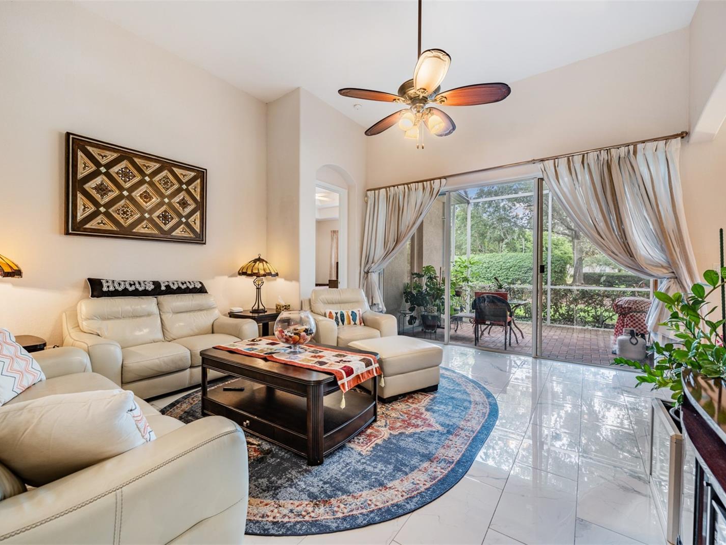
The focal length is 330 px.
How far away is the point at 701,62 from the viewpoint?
2.85 m

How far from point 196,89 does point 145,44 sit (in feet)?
1.95

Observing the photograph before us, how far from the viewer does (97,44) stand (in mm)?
2989

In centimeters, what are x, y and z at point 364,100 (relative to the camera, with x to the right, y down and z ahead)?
(1, -240, 457)

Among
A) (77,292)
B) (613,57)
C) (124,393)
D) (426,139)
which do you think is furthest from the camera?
(426,139)

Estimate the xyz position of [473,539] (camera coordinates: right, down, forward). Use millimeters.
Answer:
(466, 1129, 1399)

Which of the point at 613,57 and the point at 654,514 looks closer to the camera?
the point at 654,514

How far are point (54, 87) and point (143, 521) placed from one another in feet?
11.9

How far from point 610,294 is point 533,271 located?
836 millimetres

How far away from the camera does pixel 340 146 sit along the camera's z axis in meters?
4.89

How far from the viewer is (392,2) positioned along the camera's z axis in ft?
9.32

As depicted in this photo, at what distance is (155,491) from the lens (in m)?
0.84

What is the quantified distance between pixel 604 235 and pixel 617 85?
1601mm

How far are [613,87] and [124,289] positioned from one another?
5.47m

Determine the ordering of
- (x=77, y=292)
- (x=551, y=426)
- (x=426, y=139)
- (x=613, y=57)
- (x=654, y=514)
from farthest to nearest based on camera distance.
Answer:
(x=426, y=139), (x=613, y=57), (x=77, y=292), (x=551, y=426), (x=654, y=514)

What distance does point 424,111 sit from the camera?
2590 millimetres

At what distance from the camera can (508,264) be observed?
4.43 m

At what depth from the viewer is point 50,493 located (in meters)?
0.73

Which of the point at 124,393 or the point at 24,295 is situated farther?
the point at 24,295

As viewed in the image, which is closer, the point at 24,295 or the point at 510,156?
the point at 24,295

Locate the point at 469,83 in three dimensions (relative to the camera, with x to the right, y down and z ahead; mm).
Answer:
(1325, -2366, 4146)

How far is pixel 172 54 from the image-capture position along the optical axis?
355cm

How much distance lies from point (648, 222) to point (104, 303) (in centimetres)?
525
